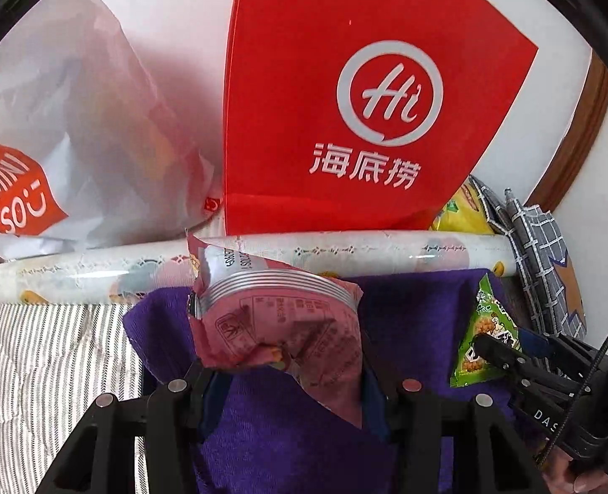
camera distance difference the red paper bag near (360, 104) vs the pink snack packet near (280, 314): 8.2cm
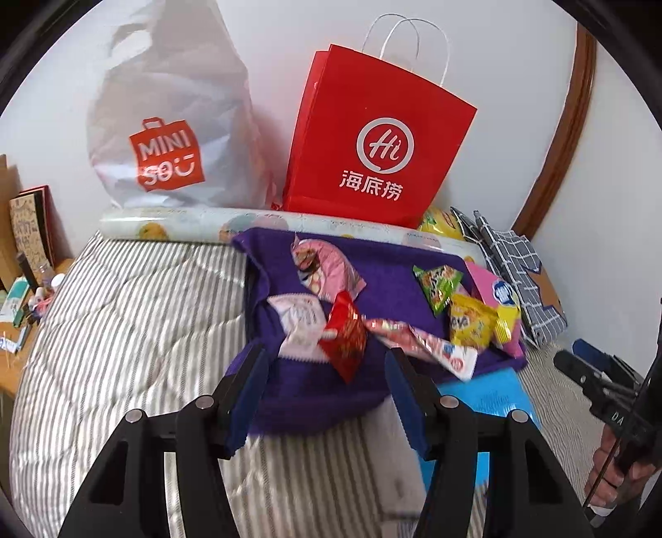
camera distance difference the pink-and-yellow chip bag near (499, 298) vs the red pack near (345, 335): 3.8cm
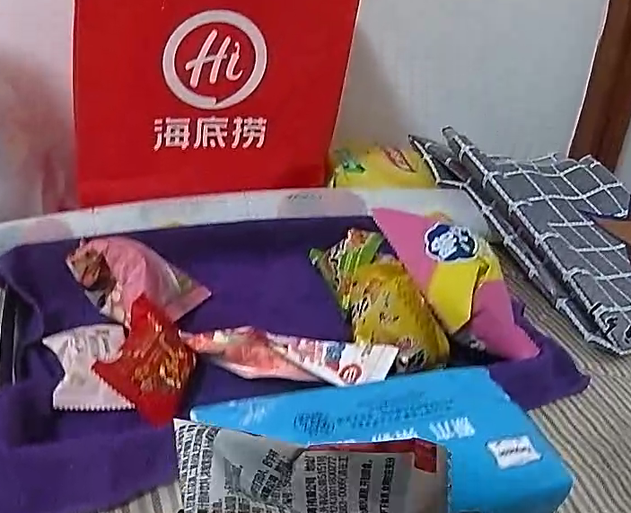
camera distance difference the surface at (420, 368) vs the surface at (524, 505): 11.3cm
